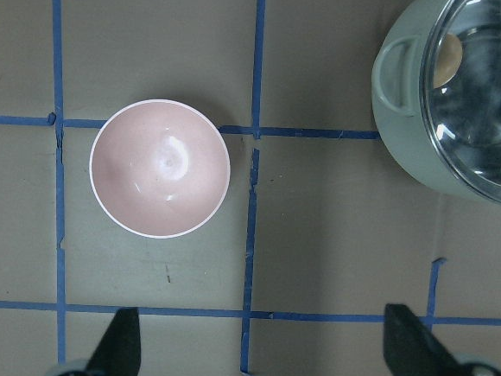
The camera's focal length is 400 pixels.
The gripper should point straight at the lid located at [462, 61]. How far must it move in each in-plane direction? right 0.248 m, then up 0.151 m
If the gripper moves 0.2 m in the direction it points, is it still short of the lid located at [462, 61], or not? yes
how far left right up down to get on the bowl located at [161, 169] left 0.094 m, then up 0.027 m
Estimate how far from the lens the bowl located at [161, 169] is. 0.488 m
